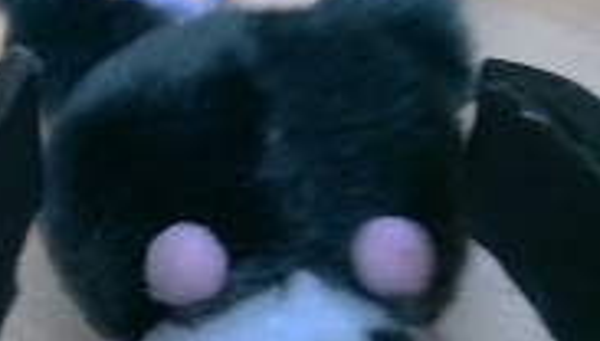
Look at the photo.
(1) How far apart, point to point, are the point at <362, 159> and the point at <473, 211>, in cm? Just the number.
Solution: 1.8
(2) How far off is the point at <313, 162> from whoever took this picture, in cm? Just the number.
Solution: 8.7
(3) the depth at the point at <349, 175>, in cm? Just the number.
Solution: 8.8
